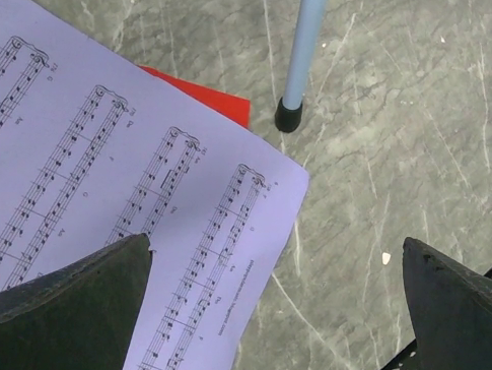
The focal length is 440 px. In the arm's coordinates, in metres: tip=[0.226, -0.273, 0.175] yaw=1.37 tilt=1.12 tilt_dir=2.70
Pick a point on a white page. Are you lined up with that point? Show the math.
White page: pixel (4, 189)
Going straight down, the gripper lands at: (178, 258)
Gap right in the image ≈ -0.101 m
Gap up in the image ≈ 0.037 m
Image right, in the arm's axes = (cos(yaw), sin(yaw)) = (cos(1.37), sin(1.37)) = (0.199, 0.980)
Image up, in the arm's axes = (-sin(yaw), cos(yaw)) = (-0.980, 0.199)
Move = gap right × image right + gap up × image up = -0.101 × (0.199, 0.980) + 0.037 × (-0.980, 0.199) = (-0.056, -0.092) m
Goal = tip + move = (0.226, -0.273) + (-0.056, -0.092) = (0.170, -0.365) m
Length of the move = √((-0.056)² + (-0.092)²) = 0.108 m
Lined up (within 0.02 m)? 0.108 ≥ 0.02, so no
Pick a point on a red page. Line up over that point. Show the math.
Red page: pixel (231, 106)
Going straight down, the gripper lands at: (178, 258)
Gap right in the image ≈ 0.033 m
Gap up in the image ≈ 0.111 m
Image right, in the arm's axes = (cos(yaw), sin(yaw)) = (cos(1.37), sin(1.37)) = (0.199, 0.980)
Image up, in the arm's axes = (-sin(yaw), cos(yaw)) = (-0.980, 0.199)
Move = gap right × image right + gap up × image up = 0.033 × (0.199, 0.980) + 0.111 × (-0.980, 0.199) = (-0.102, 0.054) m
Goal = tip + move = (0.226, -0.273) + (-0.102, 0.054) = (0.124, -0.219) m
Length of the move = √((-0.102)² + 0.054²) = 0.115 m
Lined up already (within 0.02 m)? 0.115 ≥ 0.02, so no
